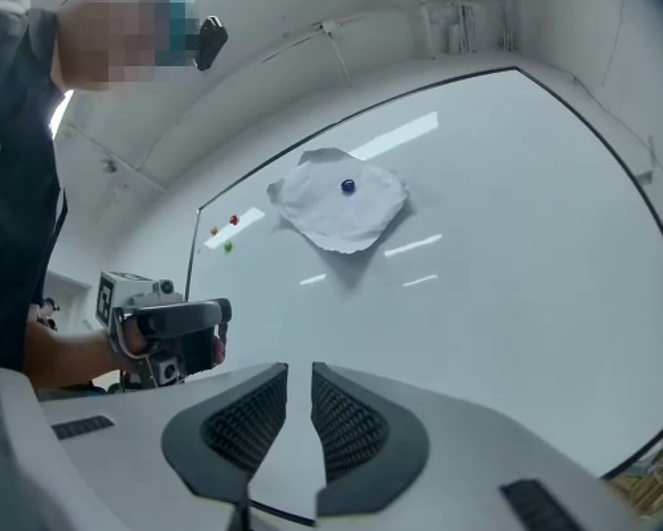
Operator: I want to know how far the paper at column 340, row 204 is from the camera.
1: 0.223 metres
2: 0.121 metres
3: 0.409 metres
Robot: 3: 0.409 metres
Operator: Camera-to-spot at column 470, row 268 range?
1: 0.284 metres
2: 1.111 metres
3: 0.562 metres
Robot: 1: 0.284 metres
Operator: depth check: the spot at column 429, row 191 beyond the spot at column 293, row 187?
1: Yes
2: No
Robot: 2: No
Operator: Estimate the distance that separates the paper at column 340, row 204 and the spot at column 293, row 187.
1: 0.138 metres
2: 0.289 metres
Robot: 1: 0.138 metres
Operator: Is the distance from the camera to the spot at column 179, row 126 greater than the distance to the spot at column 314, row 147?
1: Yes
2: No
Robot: 1: Yes
